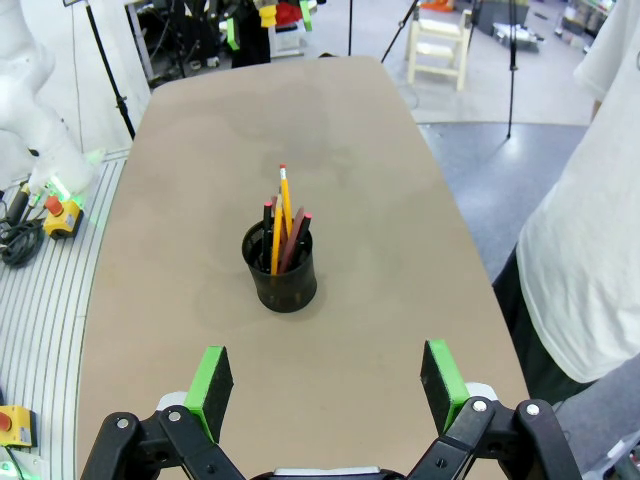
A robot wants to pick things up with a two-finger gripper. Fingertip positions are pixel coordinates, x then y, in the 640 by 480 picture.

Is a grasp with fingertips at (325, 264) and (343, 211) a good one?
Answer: No

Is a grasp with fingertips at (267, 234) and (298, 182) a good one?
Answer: Yes

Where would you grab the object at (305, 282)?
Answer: [[253, 289], [320, 256]]

